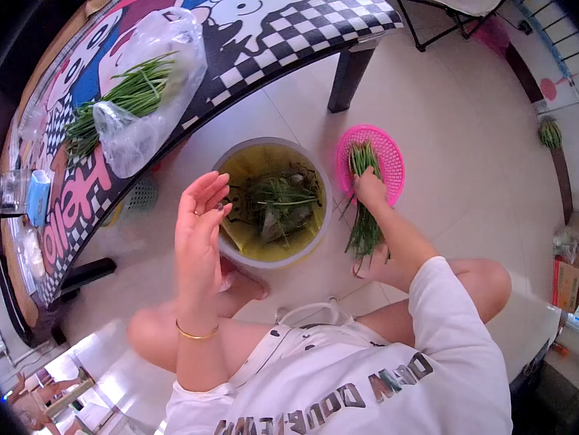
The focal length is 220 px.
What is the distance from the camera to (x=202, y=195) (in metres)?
0.27

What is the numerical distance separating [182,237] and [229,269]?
499mm

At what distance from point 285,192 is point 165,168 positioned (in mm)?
509

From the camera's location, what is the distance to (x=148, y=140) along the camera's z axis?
0.807 ft

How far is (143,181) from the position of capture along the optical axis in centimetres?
62.9

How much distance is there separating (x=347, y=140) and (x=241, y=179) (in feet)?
1.16

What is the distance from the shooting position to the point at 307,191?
0.56 meters

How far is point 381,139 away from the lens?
638mm

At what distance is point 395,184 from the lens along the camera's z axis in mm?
642

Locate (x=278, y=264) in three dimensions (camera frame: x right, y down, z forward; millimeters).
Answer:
(-23, 93, 439)

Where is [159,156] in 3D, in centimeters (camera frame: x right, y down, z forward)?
(-21.5, -10.1, 31.3)

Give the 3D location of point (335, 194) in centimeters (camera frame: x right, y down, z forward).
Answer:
(14.5, -7.5, 70.0)

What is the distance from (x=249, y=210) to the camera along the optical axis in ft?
1.91

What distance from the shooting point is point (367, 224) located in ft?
1.97

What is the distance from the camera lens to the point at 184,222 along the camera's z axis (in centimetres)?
23.4
